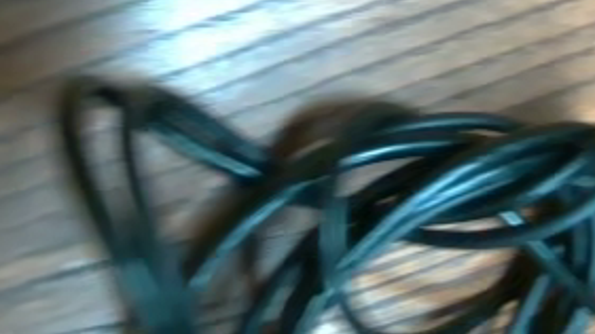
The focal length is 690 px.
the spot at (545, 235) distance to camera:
163mm
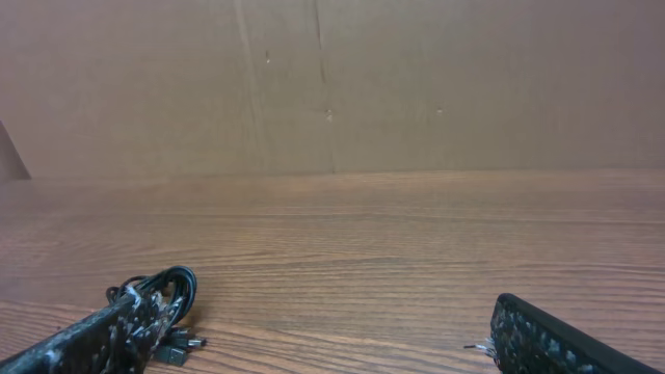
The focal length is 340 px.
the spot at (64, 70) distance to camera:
708mm
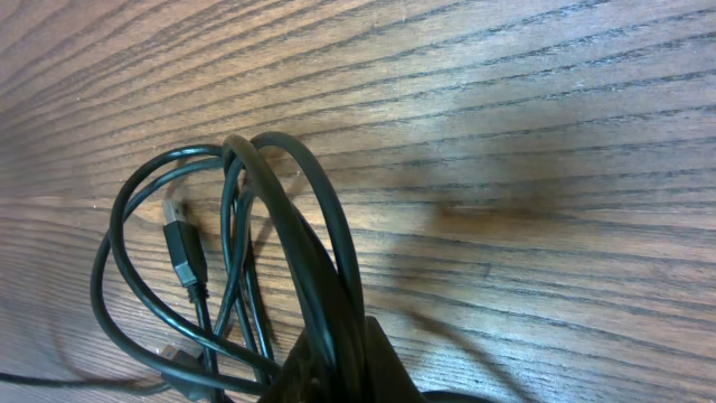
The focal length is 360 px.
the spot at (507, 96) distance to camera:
113mm
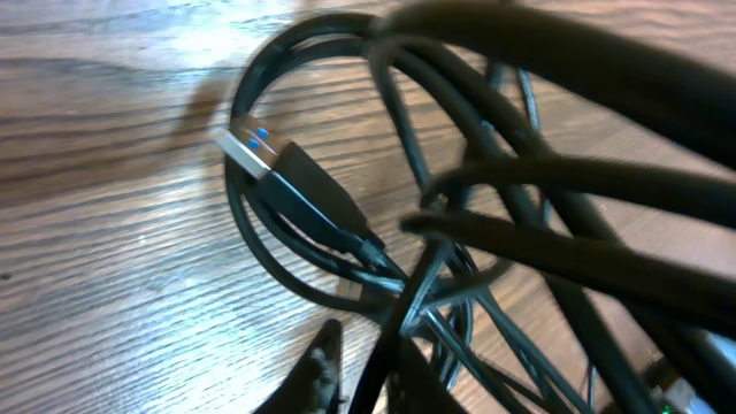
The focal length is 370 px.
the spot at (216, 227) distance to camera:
137mm
